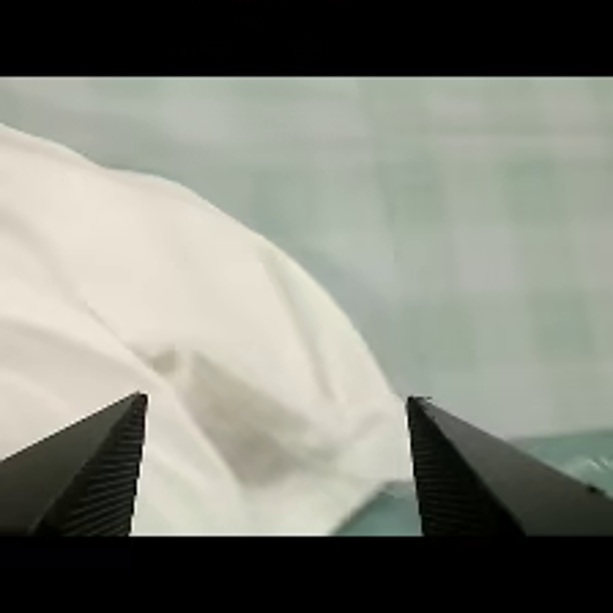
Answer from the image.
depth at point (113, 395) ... 32 centimeters
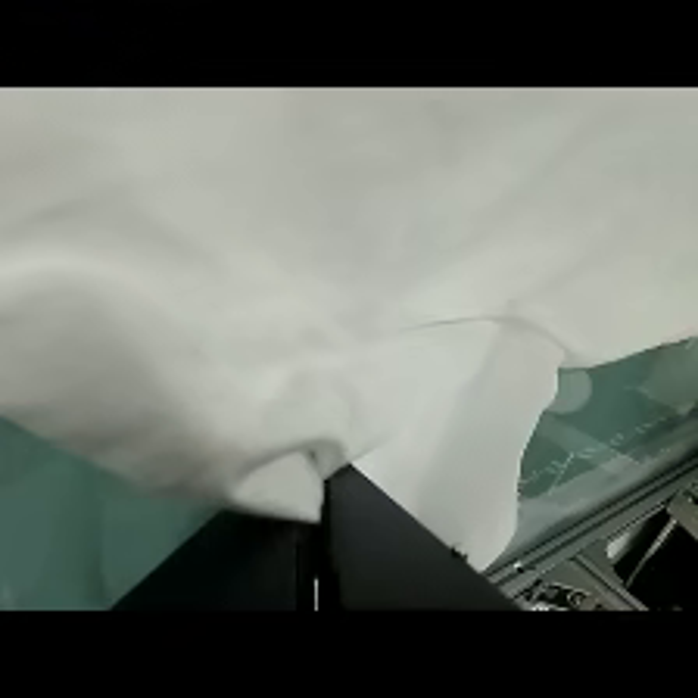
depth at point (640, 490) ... 54 centimeters
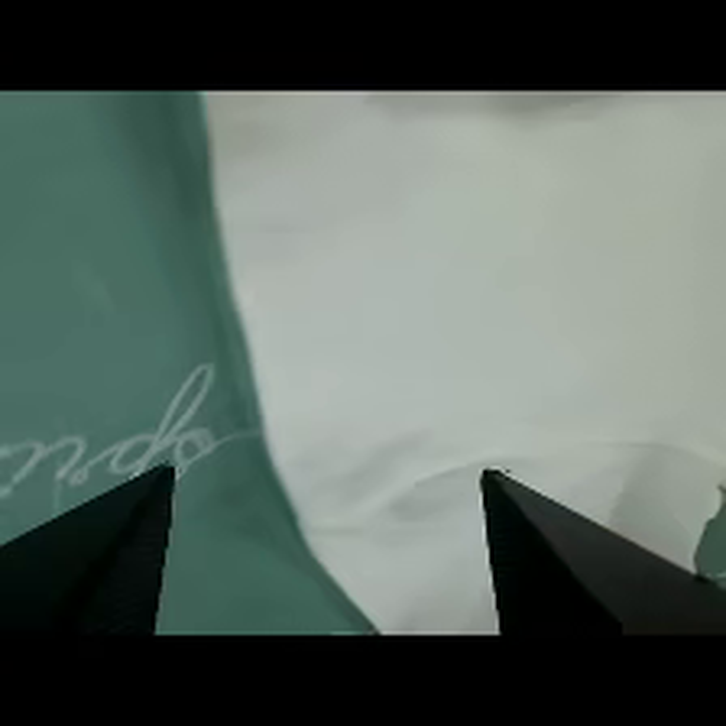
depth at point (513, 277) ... 25 centimeters
